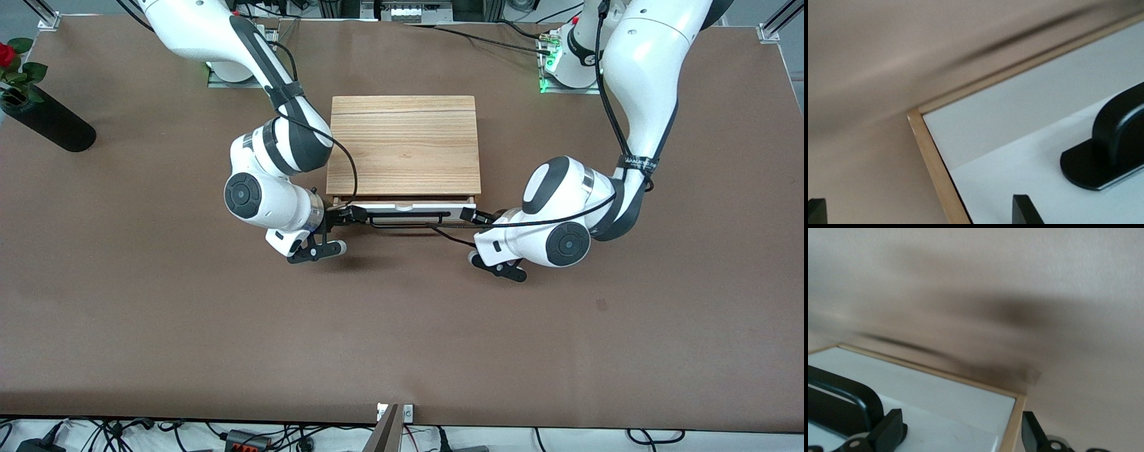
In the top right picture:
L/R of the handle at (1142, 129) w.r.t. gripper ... right
